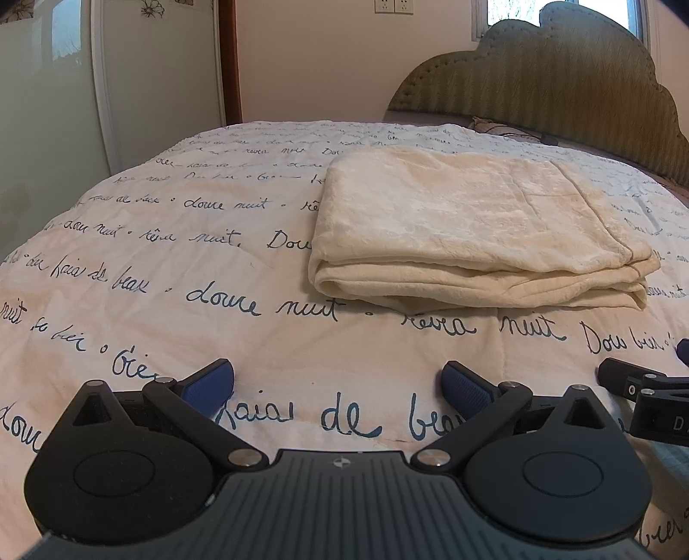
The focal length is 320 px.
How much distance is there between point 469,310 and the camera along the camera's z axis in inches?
6.78

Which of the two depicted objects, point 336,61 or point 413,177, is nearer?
point 413,177

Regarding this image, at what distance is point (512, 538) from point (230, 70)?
1.771m

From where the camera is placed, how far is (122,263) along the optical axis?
8.20 inches

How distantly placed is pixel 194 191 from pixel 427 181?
241 mm

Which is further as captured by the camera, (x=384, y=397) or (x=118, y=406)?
(x=384, y=397)

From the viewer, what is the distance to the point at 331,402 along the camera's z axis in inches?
5.04

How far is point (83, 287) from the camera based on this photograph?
0.178 metres

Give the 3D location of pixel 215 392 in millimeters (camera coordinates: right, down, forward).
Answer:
(-48, 39, 110)

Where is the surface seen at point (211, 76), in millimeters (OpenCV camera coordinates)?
(-613, -1010, 1177)

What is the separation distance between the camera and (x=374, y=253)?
16.1cm

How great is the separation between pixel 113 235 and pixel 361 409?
0.268 m

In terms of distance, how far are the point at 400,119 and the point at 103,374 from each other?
155.2 cm

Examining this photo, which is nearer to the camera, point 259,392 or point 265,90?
point 259,392

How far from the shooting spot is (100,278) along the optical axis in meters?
0.191

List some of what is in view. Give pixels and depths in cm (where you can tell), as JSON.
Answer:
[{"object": "cream pants", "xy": [470, 228]}, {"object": "green padded headboard", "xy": [560, 86], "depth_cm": 102.7}, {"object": "bedspread", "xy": [215, 241], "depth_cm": 23.3}, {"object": "white wardrobe", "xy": [65, 86]}]

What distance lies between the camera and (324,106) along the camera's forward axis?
1374 mm

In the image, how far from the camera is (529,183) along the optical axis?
0.264 m
